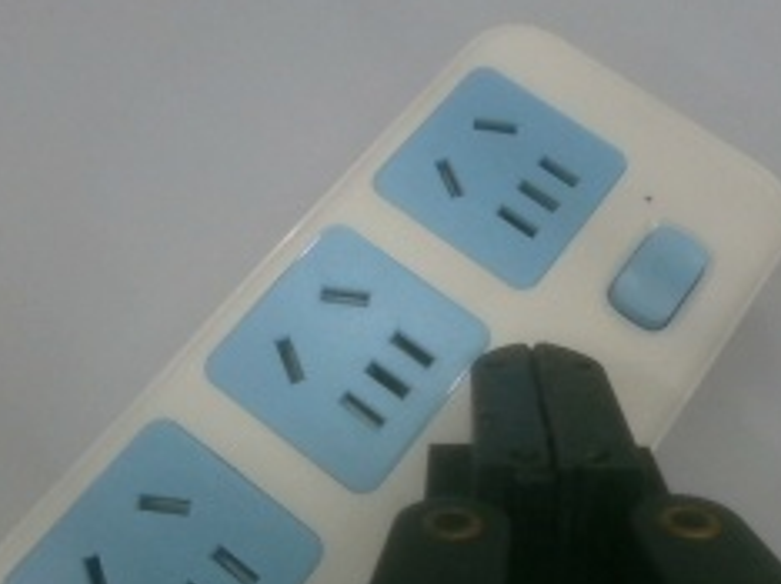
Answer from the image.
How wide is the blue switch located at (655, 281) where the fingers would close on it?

Maybe 0.4in.

